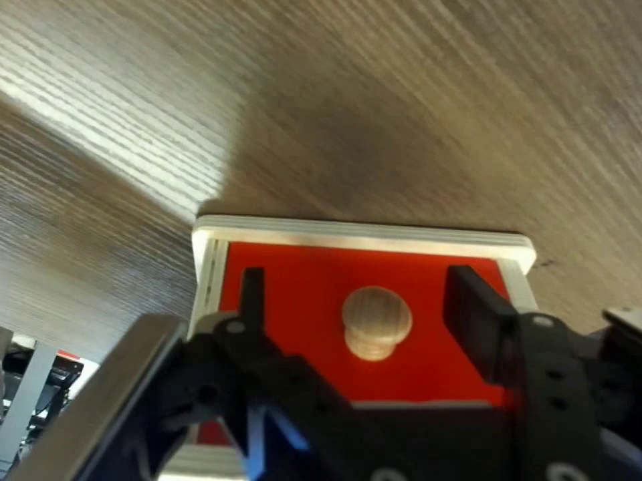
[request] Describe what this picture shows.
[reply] A black gripper is positioned over a red panel with a round wooden knob and a pale wooden frame, on a wood-grain surface.
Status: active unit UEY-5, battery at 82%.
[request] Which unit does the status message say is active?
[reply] The active unit is UEY-5.
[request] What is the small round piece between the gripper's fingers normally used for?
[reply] Pulling or lifting something open
[request] What is the distance between the round wooden knob @ (376, 319) and the drawer @ (318, 300), measured point to point? Reply in plain English.
[reply] The direct distance between the round wooden knob @ (376, 319) and the drawer @ (318, 300) works out to 1.2 inches.
[request] Determine the physical width of the round wooden knob @ (376, 319). Reply in plain English.
[reply] The span of the round wooden knob @ (376, 319) from edge to edge is 1.0 inches.
